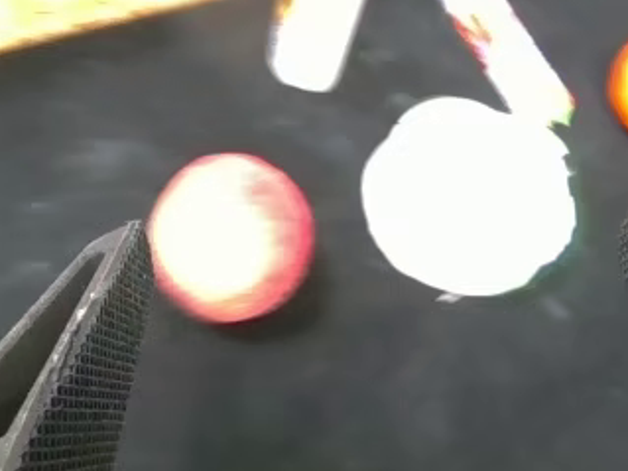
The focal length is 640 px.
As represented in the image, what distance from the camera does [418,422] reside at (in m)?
0.300

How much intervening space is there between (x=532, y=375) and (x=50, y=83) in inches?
11.62

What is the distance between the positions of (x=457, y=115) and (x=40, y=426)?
30.0cm

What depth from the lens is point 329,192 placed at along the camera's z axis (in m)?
0.346

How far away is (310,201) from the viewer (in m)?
0.341

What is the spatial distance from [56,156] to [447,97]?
0.740 feet

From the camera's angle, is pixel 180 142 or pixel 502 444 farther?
pixel 180 142

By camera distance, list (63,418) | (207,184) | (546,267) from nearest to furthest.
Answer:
(63,418) → (207,184) → (546,267)

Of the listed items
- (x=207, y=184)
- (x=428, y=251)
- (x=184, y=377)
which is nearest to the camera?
(x=207, y=184)

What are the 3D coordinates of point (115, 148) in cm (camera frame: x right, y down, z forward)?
(-10.2, -4.5, 33.4)

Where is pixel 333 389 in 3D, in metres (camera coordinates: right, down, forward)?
(0.010, 0.073, 0.300)

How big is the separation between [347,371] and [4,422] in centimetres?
23.4

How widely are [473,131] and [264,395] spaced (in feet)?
0.575

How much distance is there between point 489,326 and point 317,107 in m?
0.155

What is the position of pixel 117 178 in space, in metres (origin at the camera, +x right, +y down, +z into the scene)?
(-0.099, -0.029, 0.327)

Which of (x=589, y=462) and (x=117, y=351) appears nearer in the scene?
(x=117, y=351)

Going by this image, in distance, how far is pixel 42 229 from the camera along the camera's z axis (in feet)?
1.013

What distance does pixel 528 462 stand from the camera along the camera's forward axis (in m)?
0.302

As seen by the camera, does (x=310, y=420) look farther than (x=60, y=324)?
Yes

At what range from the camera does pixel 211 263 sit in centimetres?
25.6

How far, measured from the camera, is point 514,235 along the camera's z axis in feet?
1.040

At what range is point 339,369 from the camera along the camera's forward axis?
0.305 metres

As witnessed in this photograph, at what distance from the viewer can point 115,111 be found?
343mm
